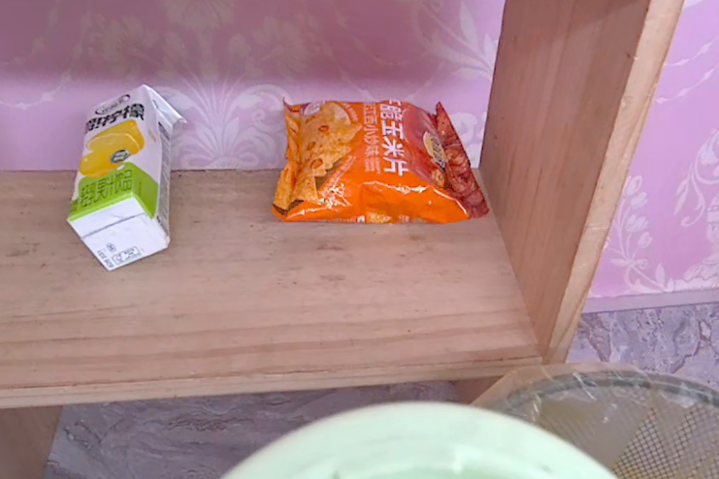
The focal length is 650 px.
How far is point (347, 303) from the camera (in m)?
0.418
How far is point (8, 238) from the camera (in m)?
0.430
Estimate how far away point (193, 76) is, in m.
0.527
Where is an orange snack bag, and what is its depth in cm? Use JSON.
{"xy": [378, 166], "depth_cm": 44.2}
